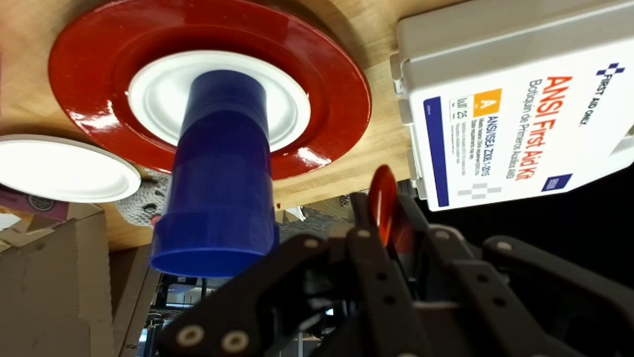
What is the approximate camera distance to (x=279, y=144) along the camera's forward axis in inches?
14.19

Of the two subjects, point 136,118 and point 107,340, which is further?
point 107,340

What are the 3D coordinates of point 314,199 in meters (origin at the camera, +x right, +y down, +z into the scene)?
(-0.004, 0.032, 0.549)

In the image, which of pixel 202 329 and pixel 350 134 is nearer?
pixel 202 329

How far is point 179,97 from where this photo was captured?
1.000ft

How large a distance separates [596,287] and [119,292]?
2.480 ft

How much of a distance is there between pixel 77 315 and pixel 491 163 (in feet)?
1.688

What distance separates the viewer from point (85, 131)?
317 mm

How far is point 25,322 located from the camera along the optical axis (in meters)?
0.550

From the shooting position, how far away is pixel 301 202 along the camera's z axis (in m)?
0.556

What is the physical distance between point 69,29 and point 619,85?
335 millimetres

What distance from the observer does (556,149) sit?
28.6cm

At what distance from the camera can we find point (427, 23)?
9.53 inches

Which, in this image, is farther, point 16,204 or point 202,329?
point 16,204

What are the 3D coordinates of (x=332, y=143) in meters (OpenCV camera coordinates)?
(0.015, -0.035, 0.360)

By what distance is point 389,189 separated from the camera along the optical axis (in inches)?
6.26

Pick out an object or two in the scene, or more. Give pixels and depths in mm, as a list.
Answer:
- tall blue plastic tumbler (218, 184): 236 mm

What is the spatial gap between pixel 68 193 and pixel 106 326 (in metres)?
0.176
